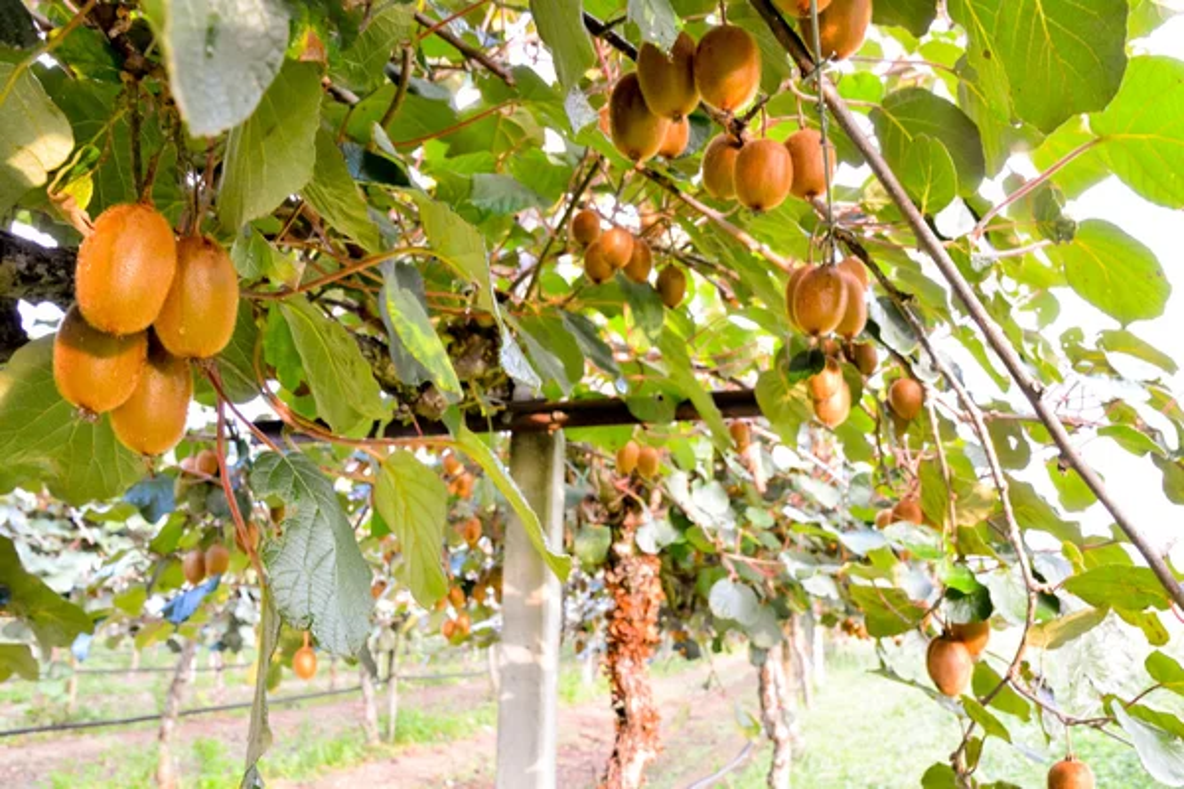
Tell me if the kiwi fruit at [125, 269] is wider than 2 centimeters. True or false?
True.
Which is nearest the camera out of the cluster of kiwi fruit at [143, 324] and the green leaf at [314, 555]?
The cluster of kiwi fruit.
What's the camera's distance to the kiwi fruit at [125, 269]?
476 millimeters.
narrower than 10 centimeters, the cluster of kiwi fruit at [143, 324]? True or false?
True.
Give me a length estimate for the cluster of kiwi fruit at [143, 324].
112 millimeters.
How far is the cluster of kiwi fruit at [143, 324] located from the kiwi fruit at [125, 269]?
29 millimeters.
